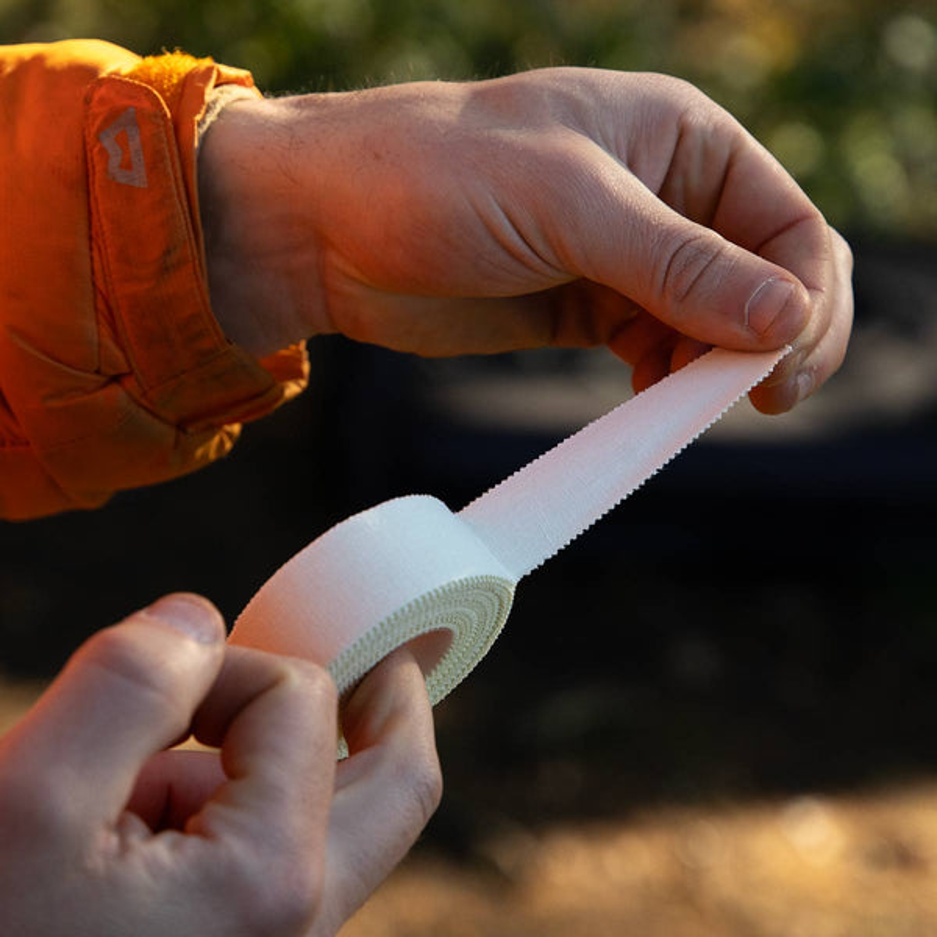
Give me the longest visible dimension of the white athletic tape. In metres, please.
about 0.140 m
